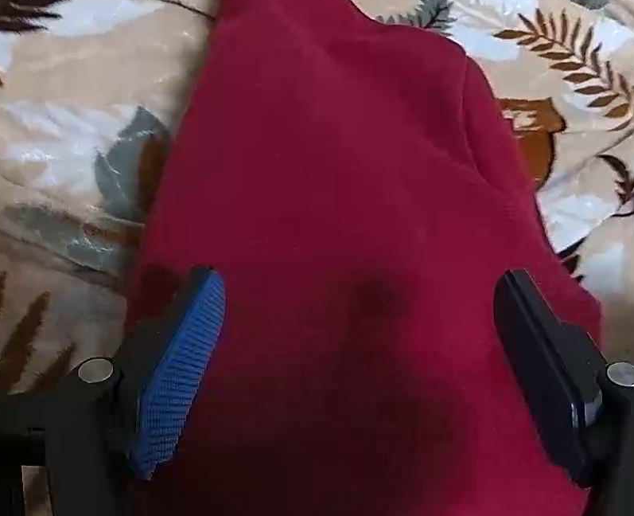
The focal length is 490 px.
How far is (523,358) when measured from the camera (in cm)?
9.6

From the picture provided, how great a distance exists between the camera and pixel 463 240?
17.9 centimetres

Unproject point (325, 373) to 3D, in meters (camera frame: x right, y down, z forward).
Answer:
(0.002, 0.035, 0.147)

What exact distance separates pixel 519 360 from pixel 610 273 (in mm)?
232

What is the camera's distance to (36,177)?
17.7cm

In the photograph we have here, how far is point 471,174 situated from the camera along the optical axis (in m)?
0.200

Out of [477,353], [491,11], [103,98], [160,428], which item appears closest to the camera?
[160,428]

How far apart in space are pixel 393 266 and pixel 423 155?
60mm

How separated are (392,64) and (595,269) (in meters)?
0.181

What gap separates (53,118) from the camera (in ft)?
0.638

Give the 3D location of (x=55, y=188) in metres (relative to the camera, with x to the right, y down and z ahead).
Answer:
(-0.108, -0.024, 0.180)

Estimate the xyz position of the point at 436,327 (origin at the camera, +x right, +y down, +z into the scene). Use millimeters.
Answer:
(38, 23, 156)

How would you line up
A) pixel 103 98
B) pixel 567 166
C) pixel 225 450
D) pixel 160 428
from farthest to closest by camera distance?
pixel 567 166, pixel 103 98, pixel 225 450, pixel 160 428

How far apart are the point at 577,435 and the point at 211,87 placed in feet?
0.580

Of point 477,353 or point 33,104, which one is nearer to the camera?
point 477,353

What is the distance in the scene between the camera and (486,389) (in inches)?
5.91

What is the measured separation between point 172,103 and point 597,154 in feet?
0.987

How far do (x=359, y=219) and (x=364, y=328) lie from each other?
0.130 feet

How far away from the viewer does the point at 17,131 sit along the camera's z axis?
0.180 meters

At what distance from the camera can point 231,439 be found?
0.135m

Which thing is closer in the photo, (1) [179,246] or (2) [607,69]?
(1) [179,246]

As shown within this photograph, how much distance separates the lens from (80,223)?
0.563ft

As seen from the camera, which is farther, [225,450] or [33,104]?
[33,104]
